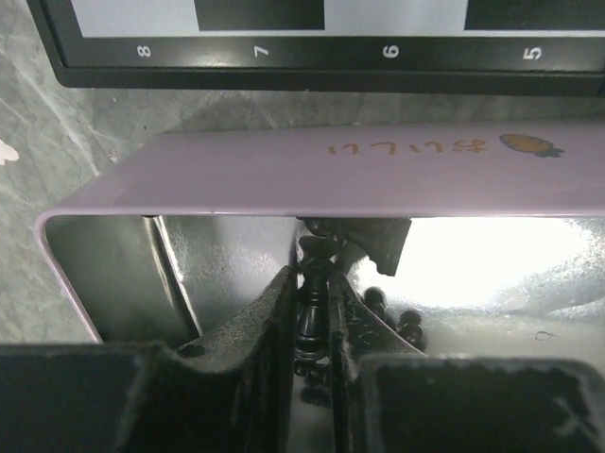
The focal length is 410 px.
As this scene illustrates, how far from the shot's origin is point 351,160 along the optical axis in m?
0.099

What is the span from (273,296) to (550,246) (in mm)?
91

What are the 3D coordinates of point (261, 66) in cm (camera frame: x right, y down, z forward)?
(-1.0, -4.0, 10.4)

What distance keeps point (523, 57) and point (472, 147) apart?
0.074 ft

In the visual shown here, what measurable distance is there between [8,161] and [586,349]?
23.1 centimetres

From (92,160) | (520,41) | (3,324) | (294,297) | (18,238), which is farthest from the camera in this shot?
(3,324)

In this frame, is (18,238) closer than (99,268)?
No

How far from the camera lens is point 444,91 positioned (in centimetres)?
9.8

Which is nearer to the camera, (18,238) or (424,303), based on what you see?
(424,303)

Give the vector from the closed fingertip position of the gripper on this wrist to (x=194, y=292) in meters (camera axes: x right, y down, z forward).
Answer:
(-0.049, 0.009, 0.023)

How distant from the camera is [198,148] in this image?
121 millimetres

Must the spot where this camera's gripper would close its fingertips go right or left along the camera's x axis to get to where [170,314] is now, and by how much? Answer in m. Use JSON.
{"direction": "left", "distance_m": 0.057}

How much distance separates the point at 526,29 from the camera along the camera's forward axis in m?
0.085

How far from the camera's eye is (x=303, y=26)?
0.096m

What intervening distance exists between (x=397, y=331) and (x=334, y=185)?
3.54 inches

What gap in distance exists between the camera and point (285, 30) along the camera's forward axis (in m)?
0.098

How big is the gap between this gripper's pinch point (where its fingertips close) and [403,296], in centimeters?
3.5

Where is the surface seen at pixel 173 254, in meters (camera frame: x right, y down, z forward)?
(-0.050, 0.011, 0.162)

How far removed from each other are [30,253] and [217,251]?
93mm

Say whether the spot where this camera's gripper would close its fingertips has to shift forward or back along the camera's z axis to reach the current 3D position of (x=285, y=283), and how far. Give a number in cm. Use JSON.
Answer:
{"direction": "back", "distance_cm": 2.5}

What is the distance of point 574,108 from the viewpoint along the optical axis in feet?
0.342

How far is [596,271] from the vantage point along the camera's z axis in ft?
0.420

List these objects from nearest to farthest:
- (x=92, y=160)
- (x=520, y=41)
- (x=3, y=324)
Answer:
(x=520, y=41) → (x=92, y=160) → (x=3, y=324)

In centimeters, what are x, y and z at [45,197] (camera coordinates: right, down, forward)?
(-10.1, -1.1, 16.8)

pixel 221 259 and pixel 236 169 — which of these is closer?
pixel 236 169

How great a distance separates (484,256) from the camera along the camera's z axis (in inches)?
5.32
